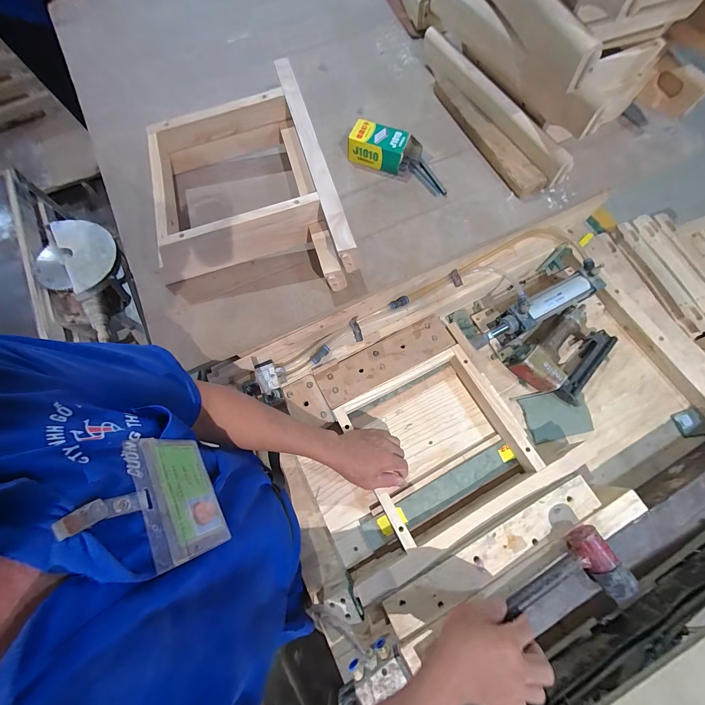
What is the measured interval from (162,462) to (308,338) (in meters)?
0.353

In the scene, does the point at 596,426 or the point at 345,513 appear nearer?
the point at 345,513

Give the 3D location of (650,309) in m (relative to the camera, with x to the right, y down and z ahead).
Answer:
(0.696, -0.100, 0.709)

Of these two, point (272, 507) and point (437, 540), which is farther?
point (437, 540)

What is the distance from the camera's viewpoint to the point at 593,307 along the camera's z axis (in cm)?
71.2

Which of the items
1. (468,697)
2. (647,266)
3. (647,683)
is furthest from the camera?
(647,266)

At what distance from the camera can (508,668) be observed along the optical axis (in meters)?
0.371

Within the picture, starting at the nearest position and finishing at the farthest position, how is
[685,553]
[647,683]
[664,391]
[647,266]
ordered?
[647,683] < [685,553] < [664,391] < [647,266]

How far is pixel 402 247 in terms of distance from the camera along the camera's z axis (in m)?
0.598

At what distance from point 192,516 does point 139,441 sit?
0.249 ft

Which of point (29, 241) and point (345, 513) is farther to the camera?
point (29, 241)

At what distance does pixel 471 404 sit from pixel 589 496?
0.239 meters

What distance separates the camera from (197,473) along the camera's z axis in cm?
28.9

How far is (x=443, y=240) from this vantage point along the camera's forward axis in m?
0.604

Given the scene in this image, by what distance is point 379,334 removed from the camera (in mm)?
615

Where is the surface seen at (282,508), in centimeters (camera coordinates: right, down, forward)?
(-10.9, 24.2, 47.1)

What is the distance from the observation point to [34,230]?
957 millimetres

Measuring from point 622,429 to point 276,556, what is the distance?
0.704 metres

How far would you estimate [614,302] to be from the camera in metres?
0.688

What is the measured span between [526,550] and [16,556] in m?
0.612

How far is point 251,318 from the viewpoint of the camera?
21.58 inches

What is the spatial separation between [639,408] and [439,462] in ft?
1.461

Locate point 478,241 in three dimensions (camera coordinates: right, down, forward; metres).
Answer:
(0.246, -0.217, 0.592)
